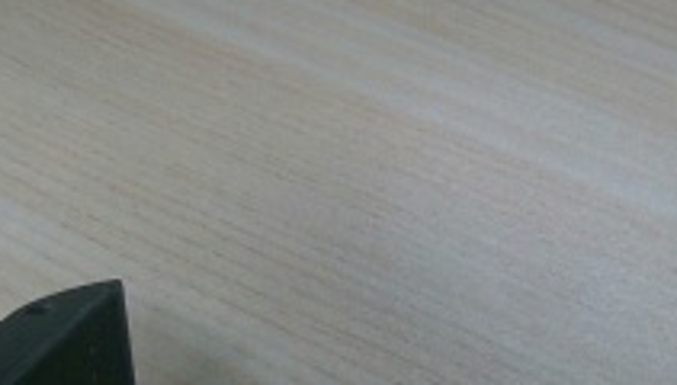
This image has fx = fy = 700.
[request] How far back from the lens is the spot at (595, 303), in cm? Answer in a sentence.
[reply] The spot at (595, 303) sits 8.3 centimeters from the camera.
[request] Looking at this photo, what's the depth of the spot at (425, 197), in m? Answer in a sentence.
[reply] Measured from the camera, the spot at (425, 197) is 0.093 meters away.
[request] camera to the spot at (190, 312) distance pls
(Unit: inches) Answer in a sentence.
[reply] The spot at (190, 312) appears at a camera distance of 3.4 inches.
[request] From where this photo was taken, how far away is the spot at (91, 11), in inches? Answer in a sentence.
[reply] The camera sees the spot at (91, 11) at a depth of 4.6 inches.
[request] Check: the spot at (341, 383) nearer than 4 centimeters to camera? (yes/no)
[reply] no
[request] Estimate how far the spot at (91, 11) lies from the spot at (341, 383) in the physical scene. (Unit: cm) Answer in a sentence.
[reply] The distance of the spot at (341, 383) from the spot at (91, 11) is about 7.5 centimeters.
